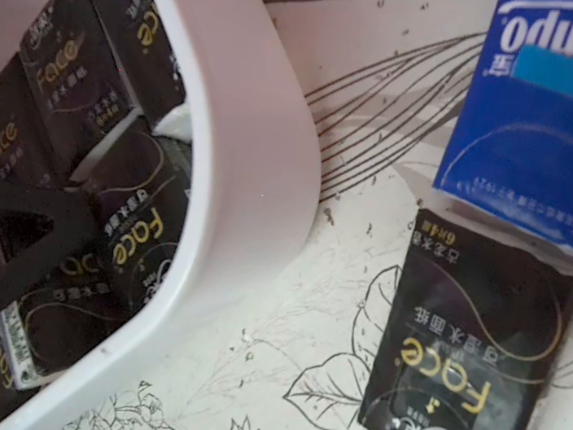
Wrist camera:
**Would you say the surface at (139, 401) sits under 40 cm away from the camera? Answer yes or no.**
Yes.

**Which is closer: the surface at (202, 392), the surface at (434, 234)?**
The surface at (434, 234) is closer to the camera.

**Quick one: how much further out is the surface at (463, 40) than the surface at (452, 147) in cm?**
Just about 2.7 cm.

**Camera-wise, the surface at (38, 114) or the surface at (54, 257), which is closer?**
It looks like the surface at (54, 257) is nearer.

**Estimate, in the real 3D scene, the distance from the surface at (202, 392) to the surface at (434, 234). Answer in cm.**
Around 13.0 cm.

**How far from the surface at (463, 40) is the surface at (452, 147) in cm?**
I'd say 4.5 cm.

